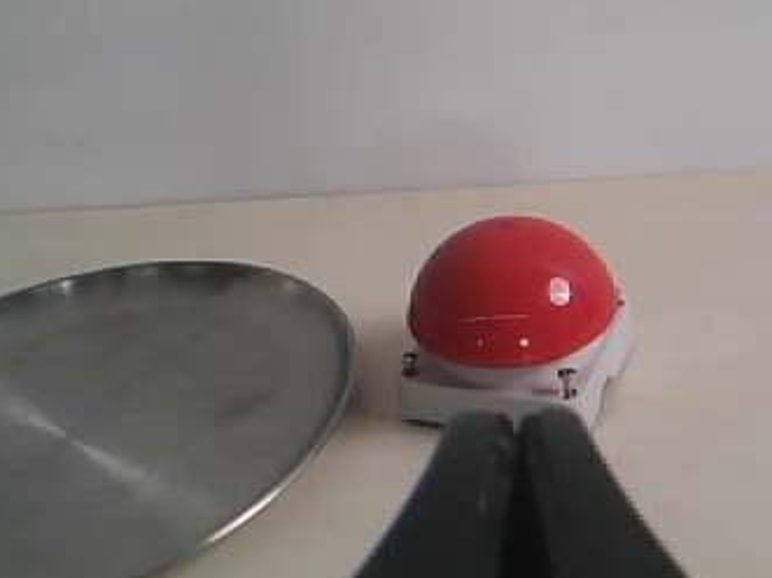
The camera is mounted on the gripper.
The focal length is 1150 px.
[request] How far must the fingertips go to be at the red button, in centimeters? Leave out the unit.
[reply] 34.5
